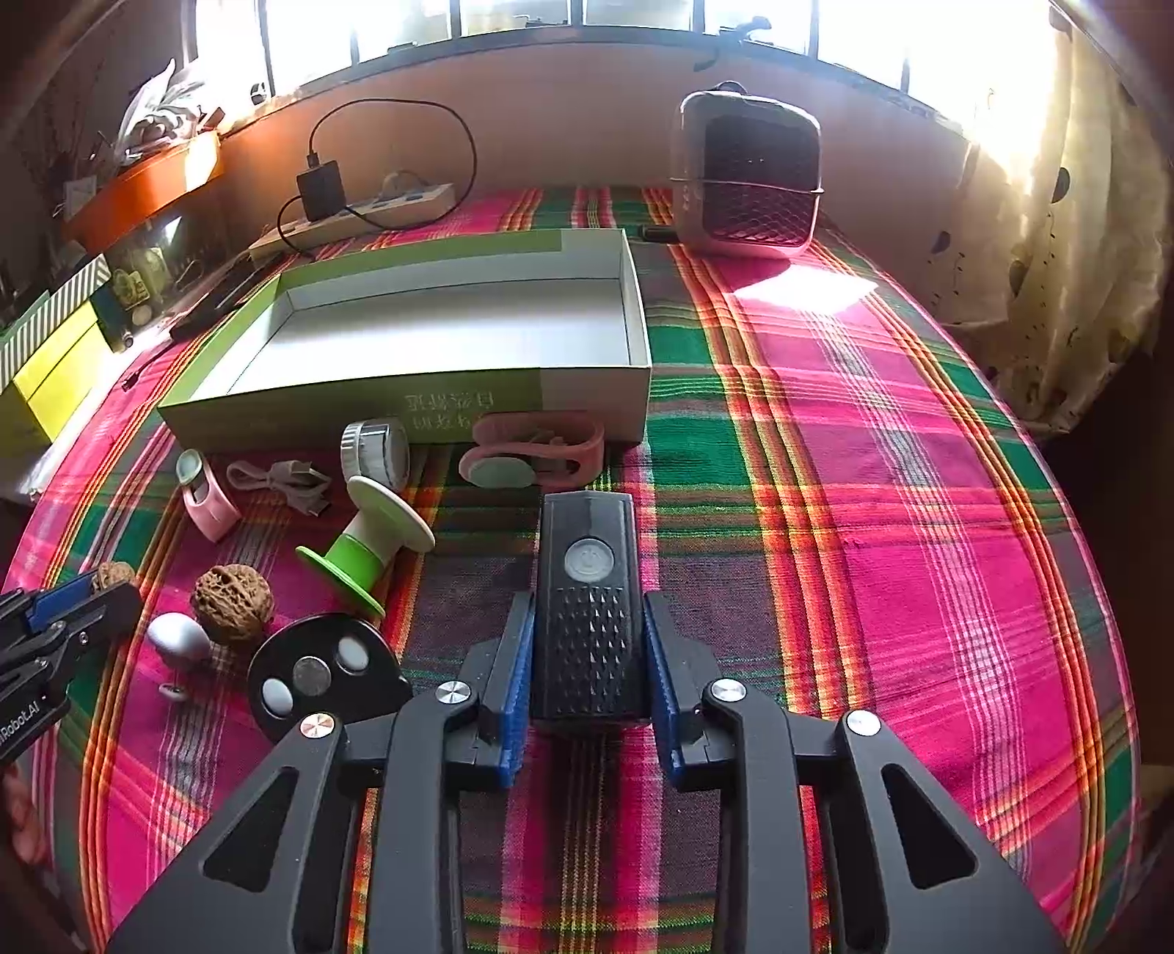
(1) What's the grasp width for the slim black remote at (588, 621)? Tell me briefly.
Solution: 0.026 m, roughly.
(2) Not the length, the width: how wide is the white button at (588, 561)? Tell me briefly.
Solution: Approximately 0.013 m.
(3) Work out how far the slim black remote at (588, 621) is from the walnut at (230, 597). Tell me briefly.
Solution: Around 0.109 m.
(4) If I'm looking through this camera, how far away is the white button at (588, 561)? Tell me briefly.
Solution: Its depth is about 0.114 m.
